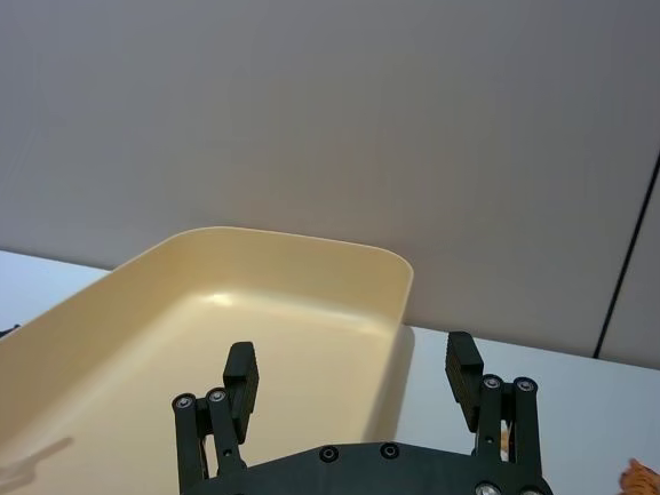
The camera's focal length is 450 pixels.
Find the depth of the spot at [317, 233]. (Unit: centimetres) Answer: approx. 46.3 cm
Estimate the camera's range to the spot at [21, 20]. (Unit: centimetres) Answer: approx. 46.2 cm
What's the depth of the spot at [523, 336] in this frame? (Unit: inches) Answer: approx. 17.2 in
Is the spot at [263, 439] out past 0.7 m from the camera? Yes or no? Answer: no
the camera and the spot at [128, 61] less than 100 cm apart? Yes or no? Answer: yes
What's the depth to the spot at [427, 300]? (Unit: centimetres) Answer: approx. 45.6 cm
